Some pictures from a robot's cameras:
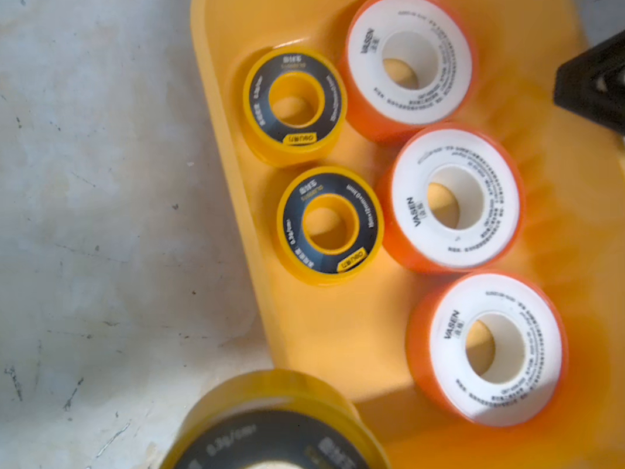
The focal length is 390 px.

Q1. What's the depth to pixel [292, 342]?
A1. approximately 19.8 cm

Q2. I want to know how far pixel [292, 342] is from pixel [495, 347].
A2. approximately 10.4 cm

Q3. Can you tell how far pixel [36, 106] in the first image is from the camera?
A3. approximately 20.6 cm

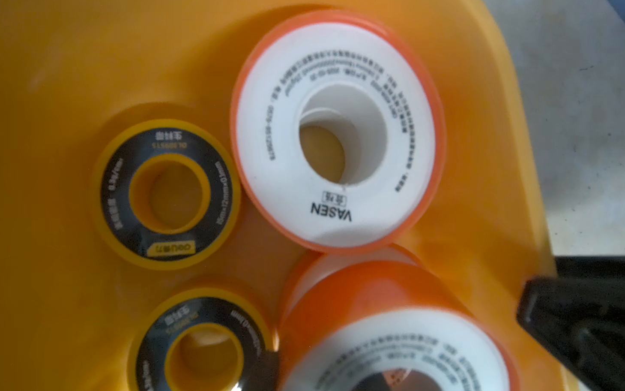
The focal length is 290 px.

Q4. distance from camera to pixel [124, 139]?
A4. approximately 11.0 cm

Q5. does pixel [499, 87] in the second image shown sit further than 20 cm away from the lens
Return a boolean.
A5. false

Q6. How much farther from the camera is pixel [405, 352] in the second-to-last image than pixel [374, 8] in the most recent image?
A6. 10.9 cm

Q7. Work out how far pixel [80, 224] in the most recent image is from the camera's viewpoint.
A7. approximately 11.3 cm

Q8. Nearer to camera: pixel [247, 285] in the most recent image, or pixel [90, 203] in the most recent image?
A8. pixel [90, 203] in the most recent image

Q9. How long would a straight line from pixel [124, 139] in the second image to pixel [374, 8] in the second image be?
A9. approximately 9.9 cm

